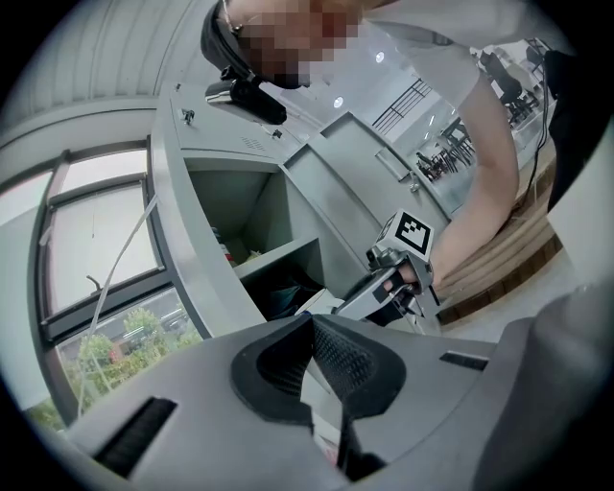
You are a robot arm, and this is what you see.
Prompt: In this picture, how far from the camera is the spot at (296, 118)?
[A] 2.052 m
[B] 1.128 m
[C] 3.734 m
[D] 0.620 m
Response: [C]

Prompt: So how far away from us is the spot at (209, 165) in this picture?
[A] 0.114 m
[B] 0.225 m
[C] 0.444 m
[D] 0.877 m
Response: [B]

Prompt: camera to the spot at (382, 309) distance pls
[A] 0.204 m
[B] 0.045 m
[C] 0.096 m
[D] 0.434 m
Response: [A]

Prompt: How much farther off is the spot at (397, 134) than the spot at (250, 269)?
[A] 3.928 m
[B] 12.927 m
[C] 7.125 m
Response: [A]

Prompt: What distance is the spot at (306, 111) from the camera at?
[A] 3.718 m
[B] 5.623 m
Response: [A]

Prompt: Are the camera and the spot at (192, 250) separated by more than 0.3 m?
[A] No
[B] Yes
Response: [A]

